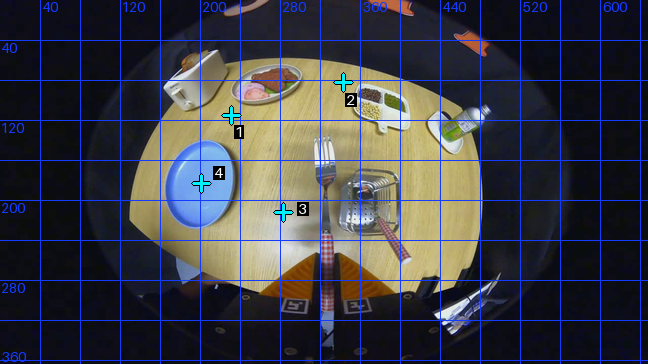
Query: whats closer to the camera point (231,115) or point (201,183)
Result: point (201,183)
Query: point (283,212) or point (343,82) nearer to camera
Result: point (283,212)
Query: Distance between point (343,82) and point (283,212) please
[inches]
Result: approximately 17.0 inches
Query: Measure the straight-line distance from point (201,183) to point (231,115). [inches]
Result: approximately 8.3 inches
